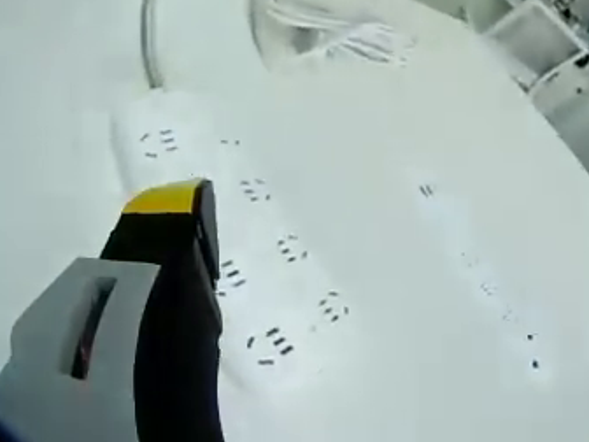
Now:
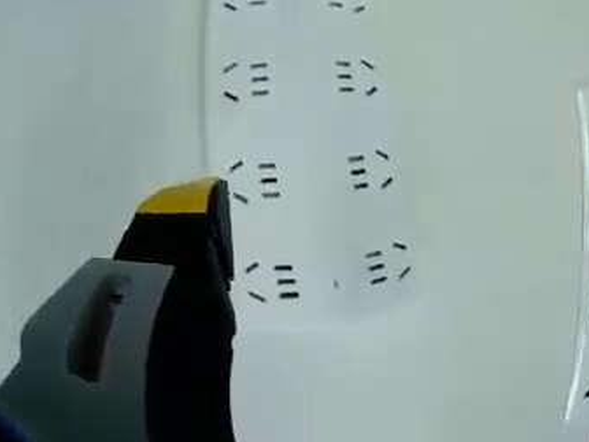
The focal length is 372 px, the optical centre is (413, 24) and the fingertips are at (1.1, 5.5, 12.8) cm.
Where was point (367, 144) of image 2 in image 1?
[283, 232]
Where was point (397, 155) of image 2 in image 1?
[303, 235]
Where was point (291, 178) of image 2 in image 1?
[245, 267]
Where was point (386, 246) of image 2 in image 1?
[326, 296]
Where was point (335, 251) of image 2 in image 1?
[291, 308]
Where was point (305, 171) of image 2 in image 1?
[252, 259]
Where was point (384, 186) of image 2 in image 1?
[304, 257]
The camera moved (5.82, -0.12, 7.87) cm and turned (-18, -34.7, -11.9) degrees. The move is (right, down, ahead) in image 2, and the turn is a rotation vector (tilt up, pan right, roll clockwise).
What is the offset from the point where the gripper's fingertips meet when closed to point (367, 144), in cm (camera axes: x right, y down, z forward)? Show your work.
In image 1: (283, 232)
Lens distortion: too large to triangulate
Depth ≈ 16.5 cm
Right of the camera ≈ -2.1 cm
Down from the camera ≈ 5.6 cm
From the fingertips = (right, down, depth) - fingertips = (-2.1, 5.6, 16.5) - (1.1, 5.5, 12.8) = (-3.2, 0.1, 3.7) cm
Between the fingers? no
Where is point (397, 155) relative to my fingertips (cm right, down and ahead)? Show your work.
In image 1: (303, 235)
Lens distortion: too large to triangulate
Depth ≈ 17.1 cm
Right of the camera ≈ -0.8 cm
Down from the camera ≈ 6.3 cm
From the fingertips = (right, down, depth) - fingertips = (-0.8, 6.3, 17.1) - (1.1, 5.5, 12.8) = (-1.9, 0.8, 4.3) cm
Between the fingers? no
